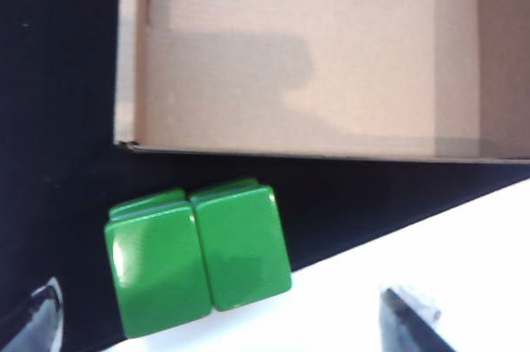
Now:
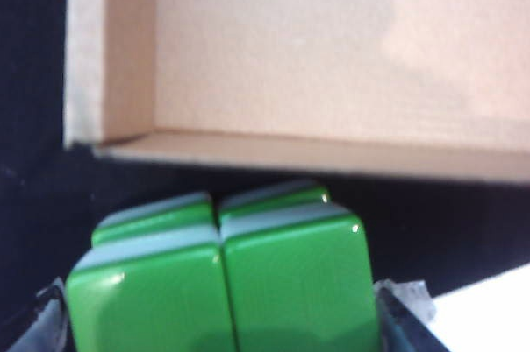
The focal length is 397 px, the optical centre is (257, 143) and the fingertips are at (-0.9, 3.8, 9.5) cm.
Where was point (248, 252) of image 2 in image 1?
[209, 207]
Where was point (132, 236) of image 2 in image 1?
[138, 209]
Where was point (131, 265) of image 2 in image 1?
[141, 217]
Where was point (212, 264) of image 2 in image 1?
[189, 215]
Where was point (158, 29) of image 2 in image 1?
[147, 85]
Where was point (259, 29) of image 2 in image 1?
[213, 83]
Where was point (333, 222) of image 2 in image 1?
[258, 189]
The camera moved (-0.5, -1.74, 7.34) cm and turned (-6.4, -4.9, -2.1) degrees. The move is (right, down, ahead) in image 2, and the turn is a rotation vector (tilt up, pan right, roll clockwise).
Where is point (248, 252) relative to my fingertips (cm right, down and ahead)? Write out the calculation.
Same point in image 1: (209, 207)
Lens distortion: small
Without the rotation = (209, 207) rotated by (6.4, 4.9, 2.1) degrees = (242, 161)
Parallax in y = 161 - 252 = -91 px
Pixels from centre = 161 - 143 = 18 px
Depth = (focal length * move down - pixels from centre * move ahead) / parallax = (397 * (-1.74) - 18 * 7.34) / (-91) = (-690.78 - 132.12) / (-91) = -822.9 / (-91) = 9.0 cm
Right of the camera = (x - centre x) * depth / focal length = (248 - 257) * 9.0 / 397 = -0.2 cm
Down from the camera = (y - centre y) * depth / focal length = (252 - 143) * 9.0 / 397 = 2.5 cm
From the fingertips = (right, down, depth) - fingertips = (-0.2, 2.5, 9.0) - (-0.9, 3.8, 9.5) = (0.7, -1.3, -0.5) cm
Would the fingertips close on that exact spot? maybe
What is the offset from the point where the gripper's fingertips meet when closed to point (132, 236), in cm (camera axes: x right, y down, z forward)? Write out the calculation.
Same point in image 1: (138, 209)
Lens distortion: small
Without the rotation = (138, 209) rotated by (6.4, 4.9, 2.1) degrees = (174, 160)
Parallax in y = 160 - 236 = -76 px
Pixels from centre = 160 - 143 = 17 px
Depth = (focal length * move down - pixels from centre * move ahead) / parallax = (397 * (-1.74) - 17 * 7.34) / (-76) = (-690.78 - 124.78) / (-76) = -815.56 / (-76) = 10.7 cm
Right of the camera = (x - centre x) * depth / focal length = (132 - 257) * 10.7 / 397 = -3.4 cm
Down from the camera = (y - centre y) * depth / focal length = (236 - 143) * 10.7 / 397 = 2.5 cm
From the fingertips = (right, down, depth) - fingertips = (-3.4, 2.5, 10.7) - (-0.9, 3.8, 9.5) = (-2.5, -1.3, 1.2) cm
Would the fingertips close on that exact spot? no
